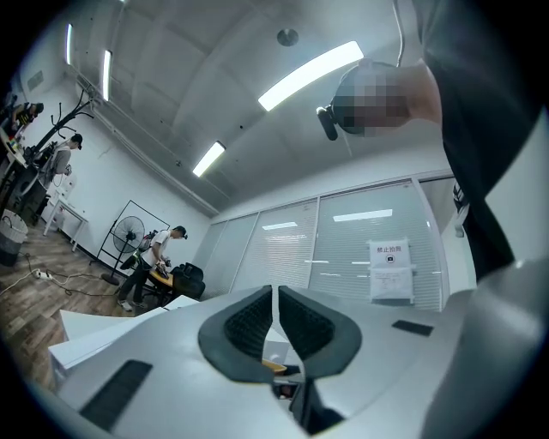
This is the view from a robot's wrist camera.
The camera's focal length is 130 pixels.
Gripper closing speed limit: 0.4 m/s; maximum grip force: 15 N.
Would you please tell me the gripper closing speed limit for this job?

The gripper closing speed limit is 0.4 m/s.

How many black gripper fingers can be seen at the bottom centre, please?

Two gripper fingers.

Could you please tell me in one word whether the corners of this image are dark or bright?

Dark.

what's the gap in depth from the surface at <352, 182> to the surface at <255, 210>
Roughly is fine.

About 111 centimetres further away.

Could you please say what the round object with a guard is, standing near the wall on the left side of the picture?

It is a large fan.

